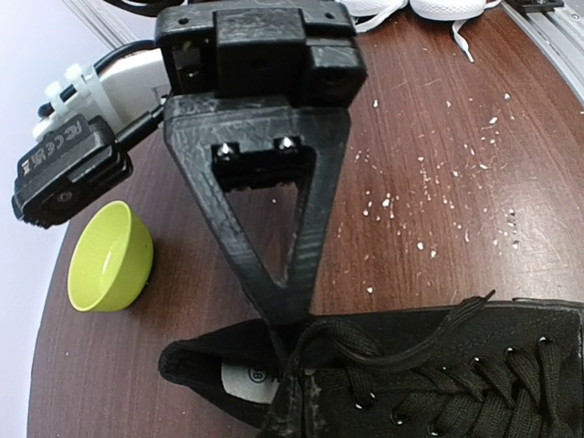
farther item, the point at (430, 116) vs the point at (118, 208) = point at (118, 208)
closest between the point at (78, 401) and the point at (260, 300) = point at (260, 300)
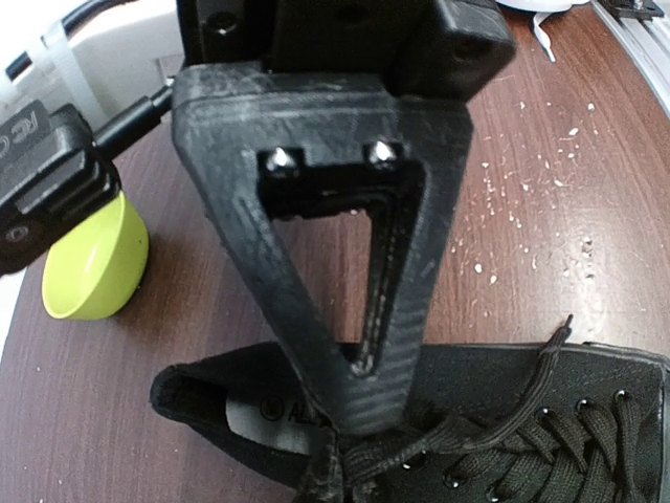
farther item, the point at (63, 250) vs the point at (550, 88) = point at (63, 250)
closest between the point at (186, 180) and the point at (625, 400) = point at (625, 400)
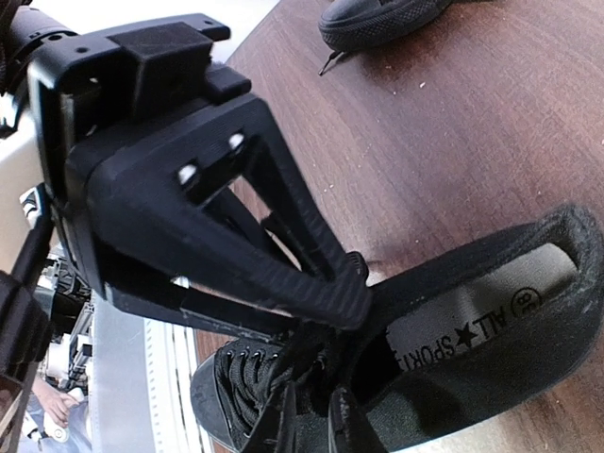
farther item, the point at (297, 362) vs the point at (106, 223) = point at (297, 362)
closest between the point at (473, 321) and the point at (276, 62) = point at (473, 321)
